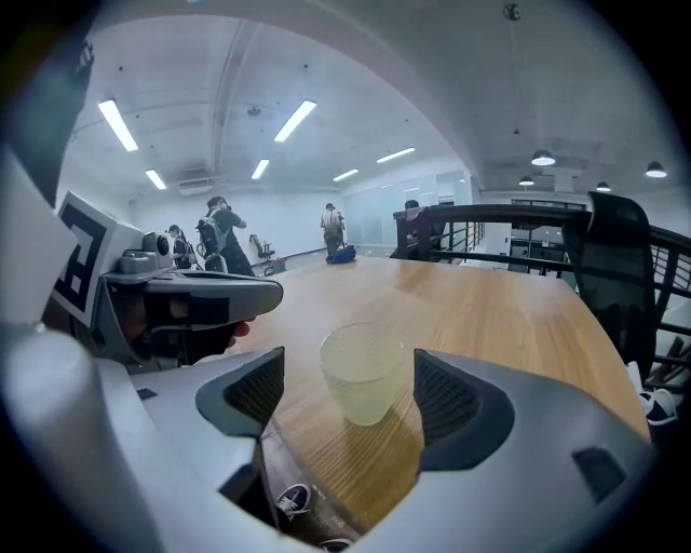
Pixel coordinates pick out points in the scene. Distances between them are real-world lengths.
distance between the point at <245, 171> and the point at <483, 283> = 20.1 ft
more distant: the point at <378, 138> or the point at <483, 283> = the point at <378, 138>
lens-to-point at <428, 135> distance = 10.7 ft
